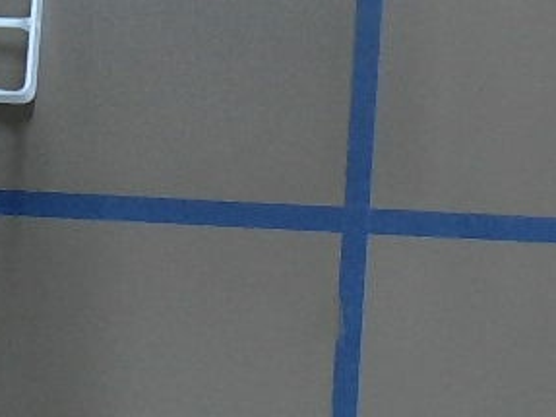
Can you tell how far the spot at pixel x=442, y=185 is from the camera? Reply in plain English.
About 35.6 centimetres.
How far away from the viewer does the spot at pixel x=293, y=171 sit? Reply in plain English.
About 35.0 centimetres.
For this image, is the spot at pixel x=245, y=78 less than 20 centimetres away from the camera? (yes/no)
no
How long would a straight line from the spot at pixel x=303, y=35 to the spot at pixel x=376, y=278 be? Reply in plain English.
Roughly 9.7 centimetres in a straight line.
From this vantage point, how far off is the spot at pixel x=303, y=35? Reply in plain English.
It's about 35.5 centimetres away.
